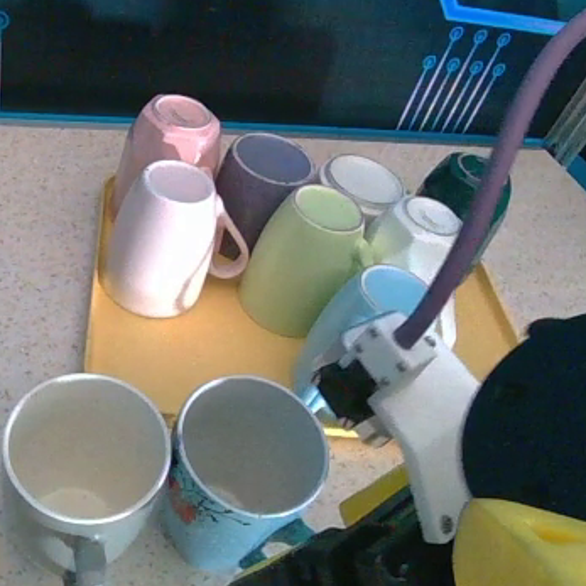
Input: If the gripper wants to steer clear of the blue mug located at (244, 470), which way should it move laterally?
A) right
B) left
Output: B
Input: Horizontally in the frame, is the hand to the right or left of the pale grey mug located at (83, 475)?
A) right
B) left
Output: A
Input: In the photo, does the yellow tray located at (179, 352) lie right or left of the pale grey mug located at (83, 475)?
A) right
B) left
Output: A
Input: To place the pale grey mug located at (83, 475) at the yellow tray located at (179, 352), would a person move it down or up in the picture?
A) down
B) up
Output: B
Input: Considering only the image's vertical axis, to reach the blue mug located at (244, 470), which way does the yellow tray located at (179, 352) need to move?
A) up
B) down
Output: B
